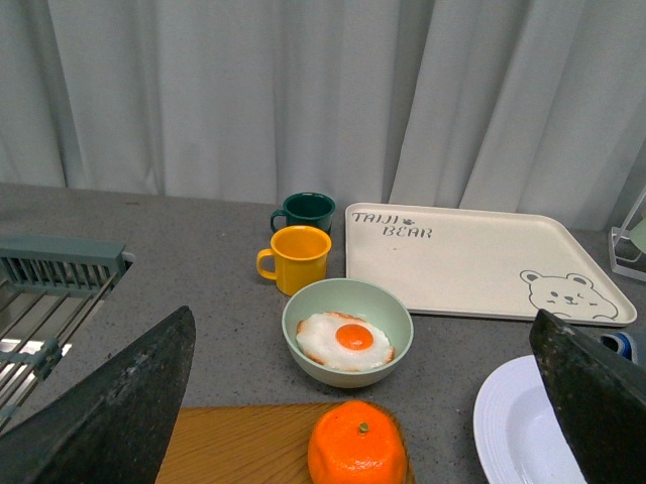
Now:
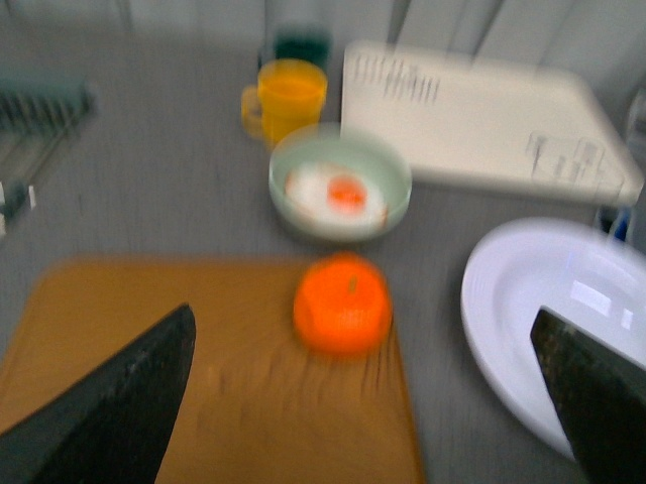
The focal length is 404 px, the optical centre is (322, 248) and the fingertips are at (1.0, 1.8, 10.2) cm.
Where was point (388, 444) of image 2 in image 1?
out of view
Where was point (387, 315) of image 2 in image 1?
[400, 457]
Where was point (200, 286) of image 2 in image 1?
[217, 440]
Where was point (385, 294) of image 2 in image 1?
[397, 436]
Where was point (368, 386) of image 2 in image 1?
out of view
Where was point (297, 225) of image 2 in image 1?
[309, 373]
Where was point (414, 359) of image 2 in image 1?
out of view
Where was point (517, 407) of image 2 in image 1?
out of view
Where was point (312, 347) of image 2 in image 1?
out of view
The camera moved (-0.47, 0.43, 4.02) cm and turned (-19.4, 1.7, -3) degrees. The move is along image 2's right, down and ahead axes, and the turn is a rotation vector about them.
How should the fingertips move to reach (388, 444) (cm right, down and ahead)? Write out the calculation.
In image 1: out of view, so can't triangulate
Depth by eye ≈ 28.9 cm
Right of the camera ≈ 4.7 cm
Down from the camera ≈ 14.2 cm
Offset = (right, down, depth) - fingertips = (4.7, 14.2, 28.9) - (1.0, 1.8, 10.2) = (3.7, 12.4, 18.7) cm
Between the fingers? no
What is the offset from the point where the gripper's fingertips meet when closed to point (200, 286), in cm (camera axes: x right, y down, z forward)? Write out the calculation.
In image 1: (217, 440)
Lens distortion: small
With the camera's turn undone = (217, 440) rotated by (19.4, -1.7, 3) degrees = (208, 286)
Disparity in x = 208 - 200 = 8 px, too small to triangulate
Depth by eye ≈ 34.5 cm
Right of the camera = (x - centre x) × depth / focal length = (200 - 322) × 34.5 / 404 = -10.4 cm
Down from the camera = (y - centre y) × depth / focal length = (286 - 248) × 34.5 / 404 = 3.2 cm
Offset = (right, down, depth) - fingertips = (-10.4, 3.2, 34.5) - (1.0, 1.8, 10.2) = (-11.4, 1.4, 24.3) cm
Between the fingers? no
